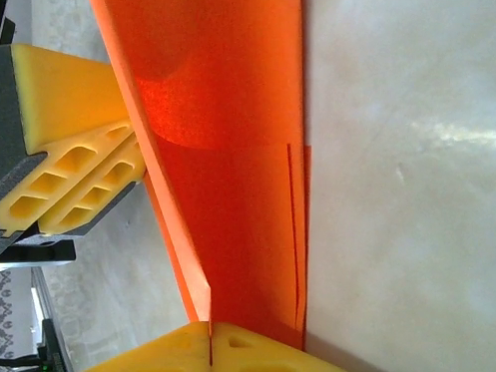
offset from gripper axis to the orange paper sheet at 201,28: 2 millimeters left, then 68 millimeters up.
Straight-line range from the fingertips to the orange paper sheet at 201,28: 75 millimeters.
